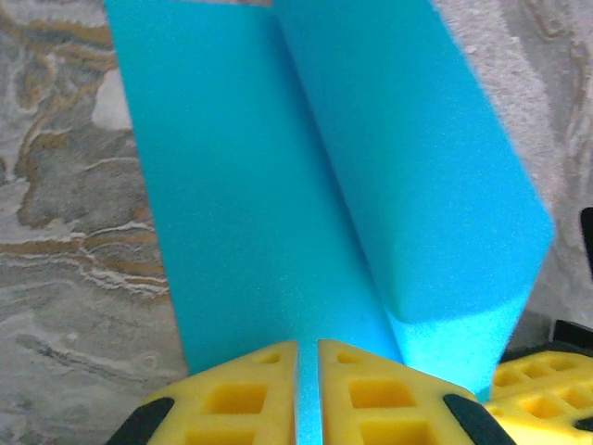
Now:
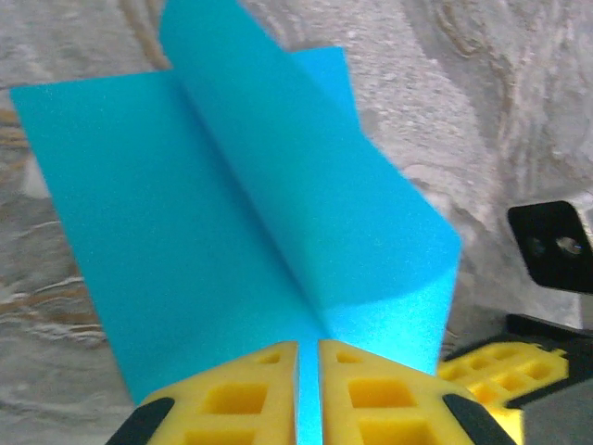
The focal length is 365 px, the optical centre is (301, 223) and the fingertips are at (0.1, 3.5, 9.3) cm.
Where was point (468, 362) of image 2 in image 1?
[519, 368]
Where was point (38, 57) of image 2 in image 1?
out of view
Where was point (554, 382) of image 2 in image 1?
out of view
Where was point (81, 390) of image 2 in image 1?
[131, 347]
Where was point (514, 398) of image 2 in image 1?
[584, 417]
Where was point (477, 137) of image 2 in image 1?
[547, 128]
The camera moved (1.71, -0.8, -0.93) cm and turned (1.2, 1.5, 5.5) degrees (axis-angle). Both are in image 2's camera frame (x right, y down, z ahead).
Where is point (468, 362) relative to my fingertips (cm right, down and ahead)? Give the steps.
Same point in image 1: (519, 368)
Lens distortion: small
Without the rotation = (519, 368) rotated by (-1.2, -1.5, -5.5) degrees = (521, 354)
Shift in x = 521 - 468 = 53 px
Pixels from centre = 521 - 301 = 220 px
Depth = (focal length * move right - pixels from centre * move ahead) / shift = (365 * 1.71 - 220 * (-0.93)) / 53 = (624.15 - (-204.6)) / 53 = 828.75 / 53 = 15.6 cm
Right of the camera = (x - centre x) * depth / focal length = (468 - 301) * 15.6 / 365 = 7.1 cm
Down from the camera = (y - centre y) * depth / focal length = (362 - 223) * 15.6 / 365 = 5.9 cm
Offset = (right, down, depth) - fingertips = (7.1, 5.9, 15.6) - (0.1, 3.5, 9.3) = (7.0, 2.4, 6.3) cm
Between the fingers? no
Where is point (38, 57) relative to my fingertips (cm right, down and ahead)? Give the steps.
Same point in image 1: out of view, so can't triangulate
Depth by eye: about 8.3 cm
Right of the camera = (x - centre x) * depth / focal length = (38 - 301) * 8.3 / 365 = -6.0 cm
Down from the camera = (y - centre y) * depth / focal length = (57 - 223) * 8.3 / 365 = -3.8 cm
Offset = (right, down, depth) - fingertips = (-6.0, -3.8, 8.3) - (0.1, 3.5, 9.3) = (-6.1, -7.3, -1.0) cm
Between the fingers? no
